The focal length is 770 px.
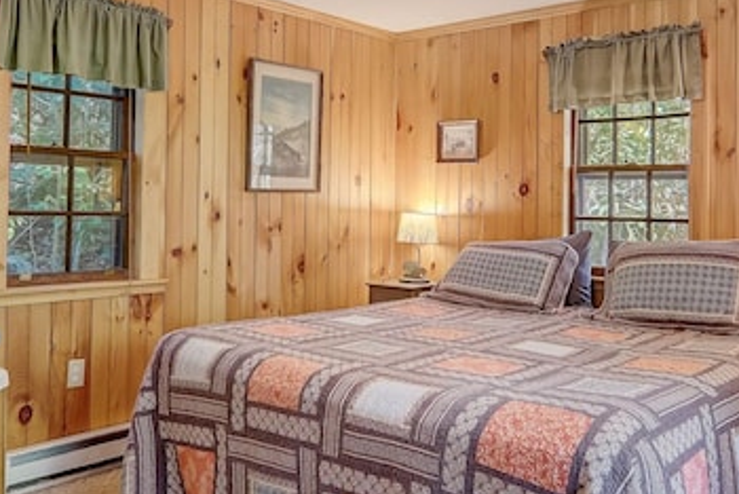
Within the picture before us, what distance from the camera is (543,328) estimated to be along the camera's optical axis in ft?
10.1

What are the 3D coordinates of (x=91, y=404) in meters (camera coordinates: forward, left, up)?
(3.55, 1.21, -0.68)

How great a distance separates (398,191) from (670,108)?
182 centimetres

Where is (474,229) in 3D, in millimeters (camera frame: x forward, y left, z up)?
(4574, -631, 112)

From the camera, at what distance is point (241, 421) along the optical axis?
2501 mm

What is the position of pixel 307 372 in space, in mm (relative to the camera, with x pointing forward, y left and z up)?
(2376, 182, -373)

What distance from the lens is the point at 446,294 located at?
12.4 ft

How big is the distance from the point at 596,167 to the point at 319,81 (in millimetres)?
1657

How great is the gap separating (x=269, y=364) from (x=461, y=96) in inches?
103

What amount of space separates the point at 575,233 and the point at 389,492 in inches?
94.5

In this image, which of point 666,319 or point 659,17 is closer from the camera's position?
point 666,319

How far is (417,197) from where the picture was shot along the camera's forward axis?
486cm

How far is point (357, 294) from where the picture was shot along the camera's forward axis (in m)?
4.82

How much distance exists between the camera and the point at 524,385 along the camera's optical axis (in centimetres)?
215

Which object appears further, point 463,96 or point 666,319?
point 463,96

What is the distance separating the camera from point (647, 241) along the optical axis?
12.1ft

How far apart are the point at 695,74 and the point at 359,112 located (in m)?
2.01

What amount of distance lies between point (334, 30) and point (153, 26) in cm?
129

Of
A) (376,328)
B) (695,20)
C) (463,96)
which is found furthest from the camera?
(463,96)

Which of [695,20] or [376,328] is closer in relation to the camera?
[376,328]

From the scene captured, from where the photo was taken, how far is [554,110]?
4.08 m

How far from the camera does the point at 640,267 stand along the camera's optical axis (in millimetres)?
3247

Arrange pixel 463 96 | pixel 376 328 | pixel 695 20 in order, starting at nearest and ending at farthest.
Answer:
1. pixel 376 328
2. pixel 695 20
3. pixel 463 96
